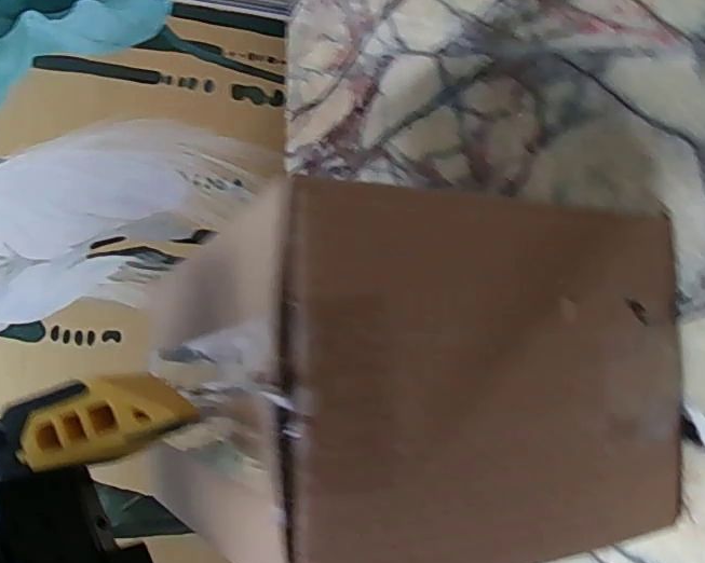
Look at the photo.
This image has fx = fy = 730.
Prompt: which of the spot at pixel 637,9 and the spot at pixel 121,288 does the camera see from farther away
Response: spot at pixel 121,288

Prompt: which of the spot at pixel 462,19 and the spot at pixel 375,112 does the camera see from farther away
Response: spot at pixel 375,112

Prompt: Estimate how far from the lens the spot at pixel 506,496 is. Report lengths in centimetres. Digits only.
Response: 22.6

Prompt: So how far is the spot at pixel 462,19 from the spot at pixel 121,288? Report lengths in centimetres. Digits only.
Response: 45.2

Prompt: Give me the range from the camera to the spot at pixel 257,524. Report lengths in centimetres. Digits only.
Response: 21.9

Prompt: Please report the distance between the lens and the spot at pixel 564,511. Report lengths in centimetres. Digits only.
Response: 23.5

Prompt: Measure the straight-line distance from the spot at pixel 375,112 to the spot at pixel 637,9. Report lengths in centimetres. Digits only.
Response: 27.3

